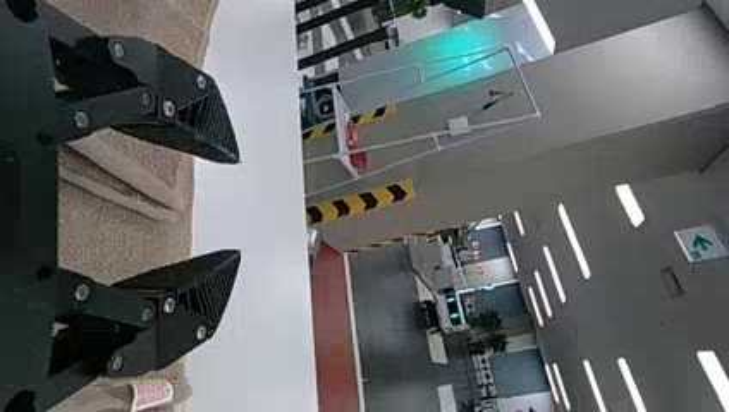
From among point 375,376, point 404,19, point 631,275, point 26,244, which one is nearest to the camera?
point 26,244

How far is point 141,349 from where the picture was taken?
127mm

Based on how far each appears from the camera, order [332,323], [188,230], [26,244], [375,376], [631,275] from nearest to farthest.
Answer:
1. [26,244]
2. [188,230]
3. [332,323]
4. [375,376]
5. [631,275]

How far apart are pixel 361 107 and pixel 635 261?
3562mm

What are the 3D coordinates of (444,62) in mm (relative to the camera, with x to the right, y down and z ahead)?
(521, -997, 2613)

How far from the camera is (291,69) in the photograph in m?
0.681

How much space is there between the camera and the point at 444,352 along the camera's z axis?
7795 millimetres

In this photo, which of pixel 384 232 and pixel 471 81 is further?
pixel 384 232

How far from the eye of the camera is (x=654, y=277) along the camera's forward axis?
3738 millimetres

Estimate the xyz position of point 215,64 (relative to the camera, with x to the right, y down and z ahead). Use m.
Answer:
(-0.185, -0.169, 0.446)

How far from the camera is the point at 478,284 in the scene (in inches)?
473.22

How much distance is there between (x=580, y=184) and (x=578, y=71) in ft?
2.525

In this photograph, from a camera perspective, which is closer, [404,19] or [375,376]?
[375,376]

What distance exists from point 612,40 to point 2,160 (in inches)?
114.24

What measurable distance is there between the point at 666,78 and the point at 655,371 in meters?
3.809

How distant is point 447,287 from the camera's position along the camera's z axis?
8832 mm

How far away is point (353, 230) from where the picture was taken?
2779 millimetres

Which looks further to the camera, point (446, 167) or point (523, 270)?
point (523, 270)

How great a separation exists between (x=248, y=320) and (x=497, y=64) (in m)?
2.558

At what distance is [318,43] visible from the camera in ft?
14.224

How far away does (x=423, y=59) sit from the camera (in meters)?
2.722

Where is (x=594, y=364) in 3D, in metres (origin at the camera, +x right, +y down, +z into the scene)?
(4.147, 2.977, 6.852)

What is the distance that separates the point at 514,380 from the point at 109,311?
1351.4 centimetres
